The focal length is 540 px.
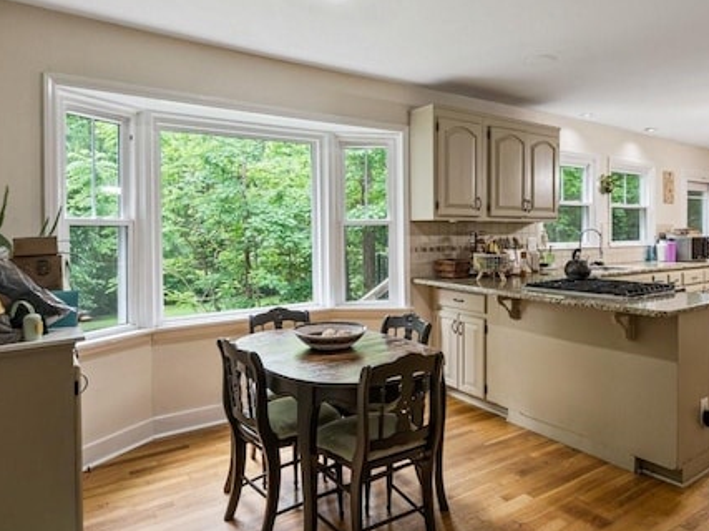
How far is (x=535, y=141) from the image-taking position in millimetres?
4556

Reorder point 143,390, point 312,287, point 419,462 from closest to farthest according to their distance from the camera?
point 419,462
point 143,390
point 312,287

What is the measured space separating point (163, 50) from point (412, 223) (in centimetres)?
207

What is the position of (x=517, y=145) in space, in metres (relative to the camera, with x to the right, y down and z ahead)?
(1.37, -1.01, 4.44)

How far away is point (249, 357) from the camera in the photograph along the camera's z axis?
7.00 ft

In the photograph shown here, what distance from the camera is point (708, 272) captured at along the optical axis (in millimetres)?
5690

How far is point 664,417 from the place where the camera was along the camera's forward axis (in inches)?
101

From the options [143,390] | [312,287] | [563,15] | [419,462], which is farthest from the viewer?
[312,287]

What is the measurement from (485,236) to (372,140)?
1345 mm

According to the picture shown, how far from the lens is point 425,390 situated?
83.3 inches

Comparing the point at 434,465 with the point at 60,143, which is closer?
the point at 434,465

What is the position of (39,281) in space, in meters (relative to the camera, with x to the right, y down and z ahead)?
(-1.24, 0.06, 2.31)

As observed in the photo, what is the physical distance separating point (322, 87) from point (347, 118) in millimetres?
274

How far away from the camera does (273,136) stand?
402 cm

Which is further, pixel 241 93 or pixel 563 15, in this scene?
pixel 241 93

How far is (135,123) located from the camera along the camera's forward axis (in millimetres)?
3535

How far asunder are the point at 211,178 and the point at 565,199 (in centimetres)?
353

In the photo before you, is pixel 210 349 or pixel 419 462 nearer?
pixel 419 462

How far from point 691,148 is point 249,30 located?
604cm

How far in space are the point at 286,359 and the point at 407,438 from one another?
2.07 ft

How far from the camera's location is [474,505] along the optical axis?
250 cm

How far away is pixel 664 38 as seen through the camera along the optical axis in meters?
3.06

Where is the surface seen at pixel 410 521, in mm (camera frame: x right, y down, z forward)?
(255, 1136, 2393)
